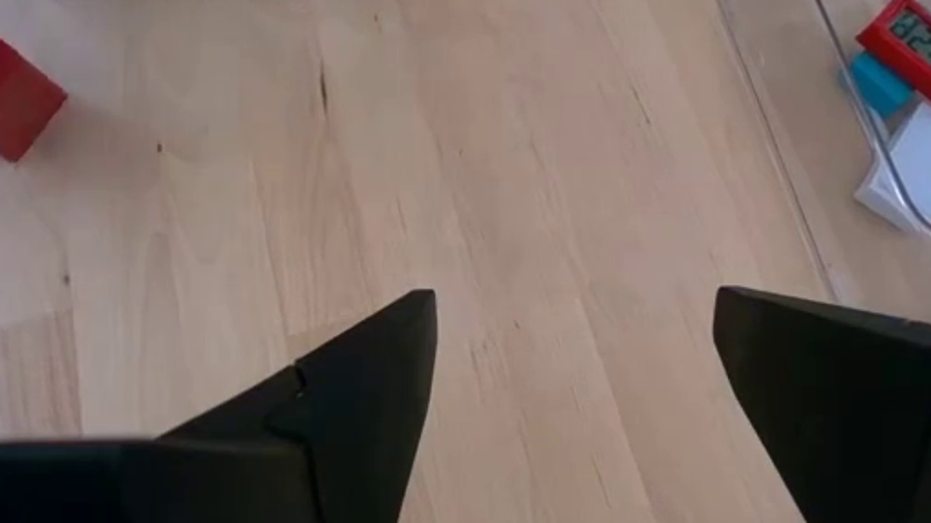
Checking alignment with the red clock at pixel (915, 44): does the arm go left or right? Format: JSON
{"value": "right"}
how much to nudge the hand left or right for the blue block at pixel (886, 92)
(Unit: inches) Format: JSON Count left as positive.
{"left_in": -7.3}
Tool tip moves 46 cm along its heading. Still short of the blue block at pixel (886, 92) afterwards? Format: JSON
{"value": false}
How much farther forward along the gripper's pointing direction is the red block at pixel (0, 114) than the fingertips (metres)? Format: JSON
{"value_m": 0.189}
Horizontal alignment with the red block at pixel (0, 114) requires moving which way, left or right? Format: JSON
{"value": "left"}
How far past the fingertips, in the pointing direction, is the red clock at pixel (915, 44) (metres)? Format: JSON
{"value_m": 0.230}
